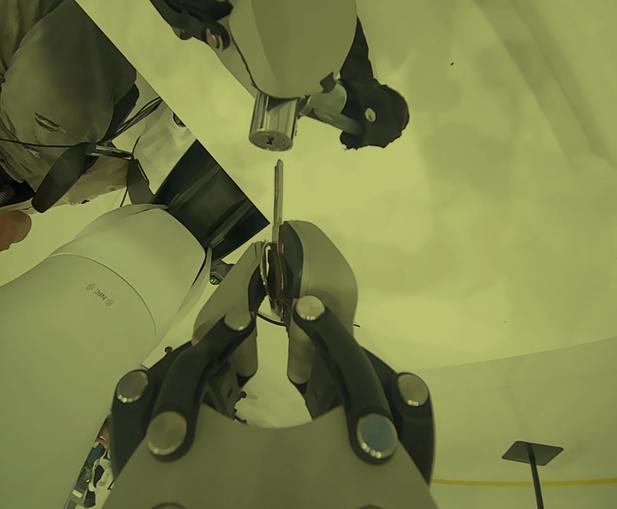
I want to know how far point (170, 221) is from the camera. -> approximately 50.3cm
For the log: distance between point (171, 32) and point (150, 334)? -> approximately 41.8cm
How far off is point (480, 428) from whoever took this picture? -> approximately 180.0cm
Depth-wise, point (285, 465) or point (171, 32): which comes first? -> point (285, 465)
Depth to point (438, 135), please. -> approximately 32.0cm
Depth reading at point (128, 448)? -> approximately 5.8cm
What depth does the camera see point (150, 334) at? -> approximately 40.0cm
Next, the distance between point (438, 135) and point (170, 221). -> approximately 45.7cm
